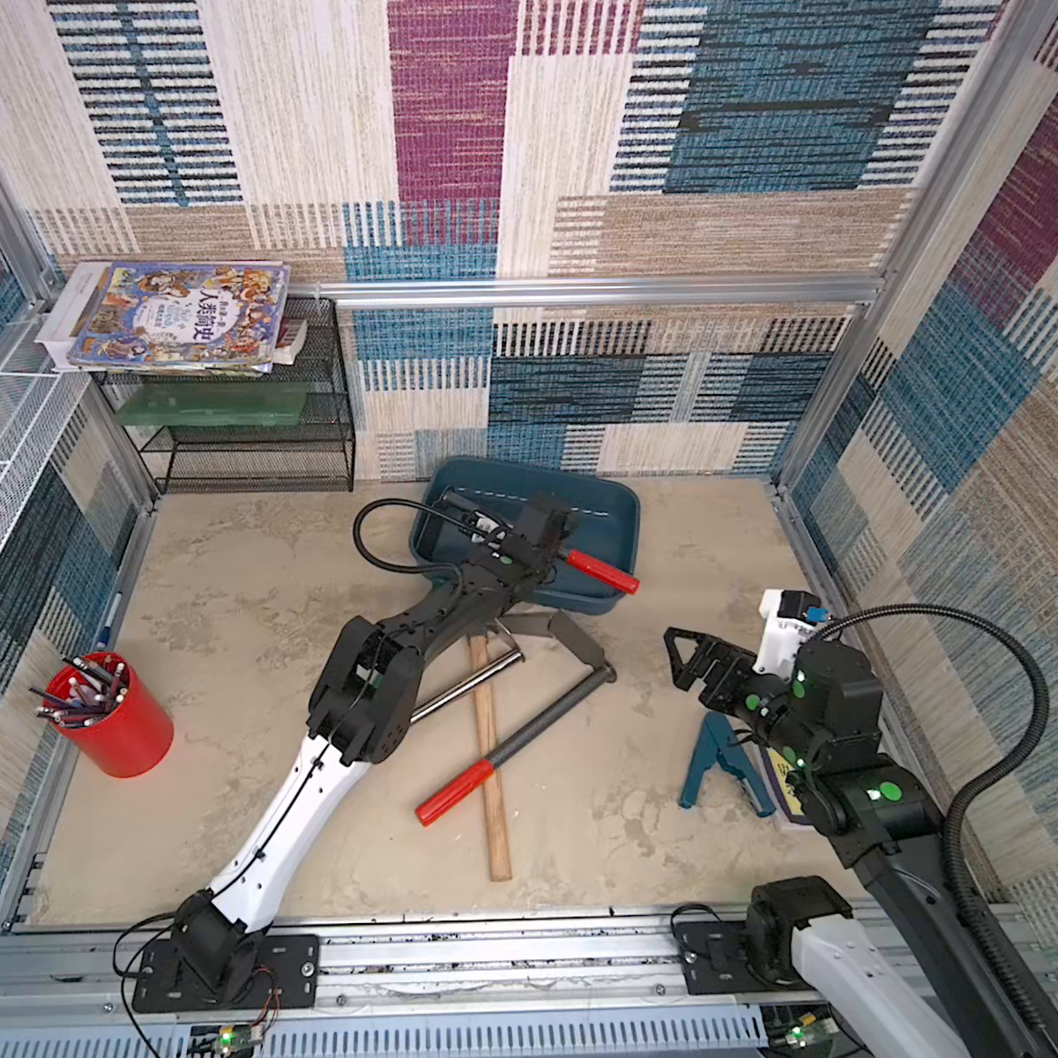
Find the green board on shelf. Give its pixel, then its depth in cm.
(155, 402), 101.2 cm
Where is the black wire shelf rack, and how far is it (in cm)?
(304, 457), 121.6 cm
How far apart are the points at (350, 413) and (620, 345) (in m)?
0.456
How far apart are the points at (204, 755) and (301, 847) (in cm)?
30.5
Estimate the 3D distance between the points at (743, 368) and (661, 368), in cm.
13.4
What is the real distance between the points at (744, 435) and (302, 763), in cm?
96.9
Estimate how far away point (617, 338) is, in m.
1.056
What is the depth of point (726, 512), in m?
1.202
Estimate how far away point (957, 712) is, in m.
0.881
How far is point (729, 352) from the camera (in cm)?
107.3
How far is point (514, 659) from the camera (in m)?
0.961
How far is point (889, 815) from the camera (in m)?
0.524
